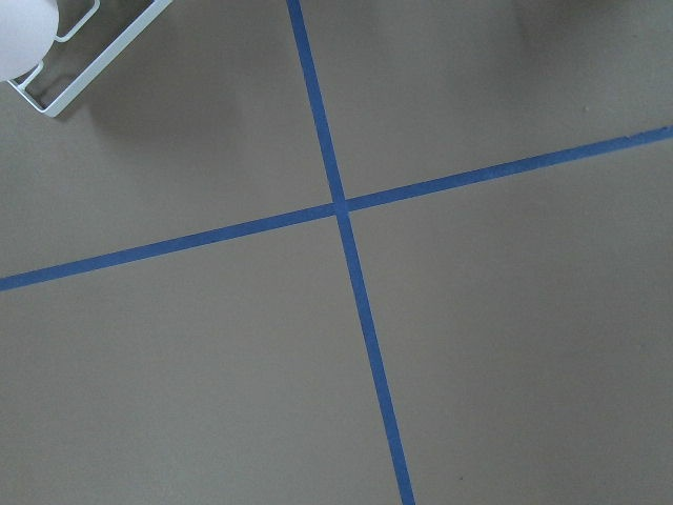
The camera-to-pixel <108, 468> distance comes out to 0.38 m.
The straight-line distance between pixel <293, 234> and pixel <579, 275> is 0.22 m.
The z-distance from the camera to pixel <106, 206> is 0.38 m.
